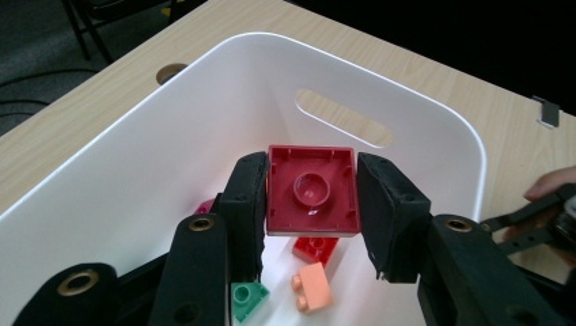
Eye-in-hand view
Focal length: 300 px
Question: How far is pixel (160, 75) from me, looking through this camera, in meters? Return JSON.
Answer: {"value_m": 0.394}

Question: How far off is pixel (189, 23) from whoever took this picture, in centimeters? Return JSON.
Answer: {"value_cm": 46.1}

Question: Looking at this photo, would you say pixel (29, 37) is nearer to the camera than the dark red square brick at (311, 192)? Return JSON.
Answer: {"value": false}

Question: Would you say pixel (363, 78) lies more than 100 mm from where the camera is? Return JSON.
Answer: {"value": true}

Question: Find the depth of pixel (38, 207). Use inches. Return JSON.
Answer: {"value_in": 5.3}

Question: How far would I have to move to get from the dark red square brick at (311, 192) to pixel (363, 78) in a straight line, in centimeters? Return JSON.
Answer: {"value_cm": 12.9}

